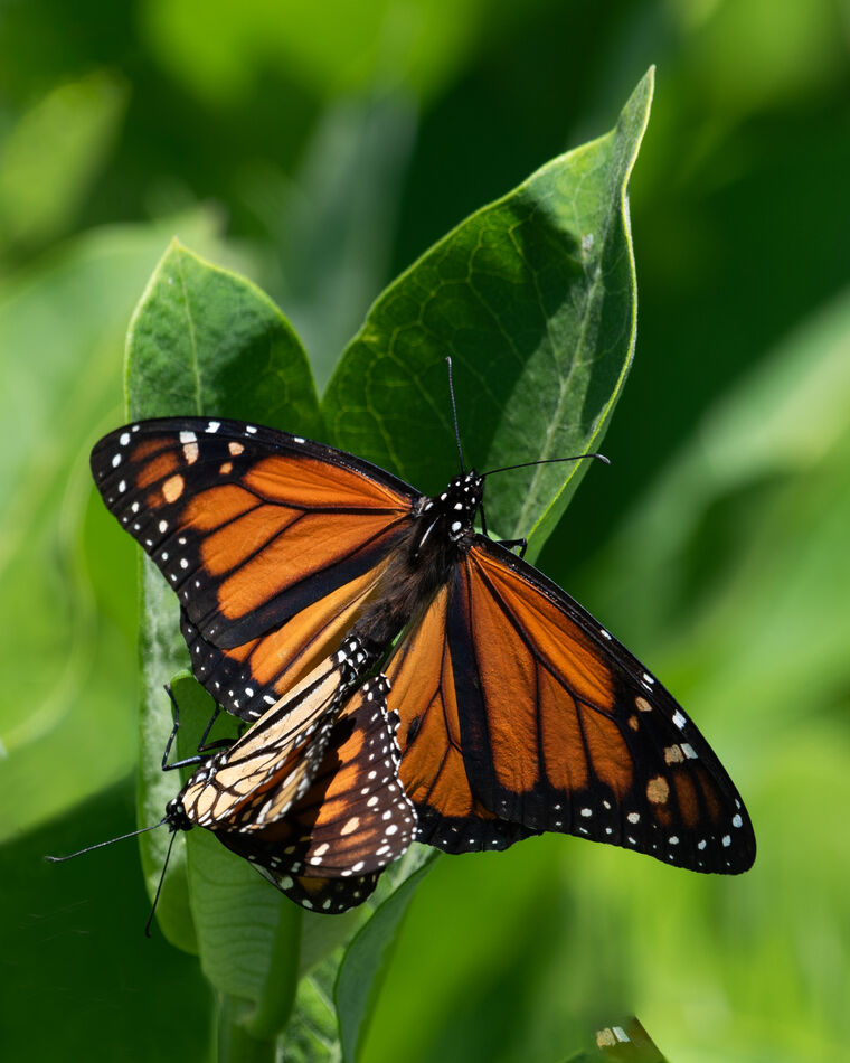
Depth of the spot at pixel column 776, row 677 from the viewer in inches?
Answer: 11.1
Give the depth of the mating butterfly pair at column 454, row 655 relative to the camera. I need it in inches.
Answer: 9.0
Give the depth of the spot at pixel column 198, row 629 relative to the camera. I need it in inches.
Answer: 8.6
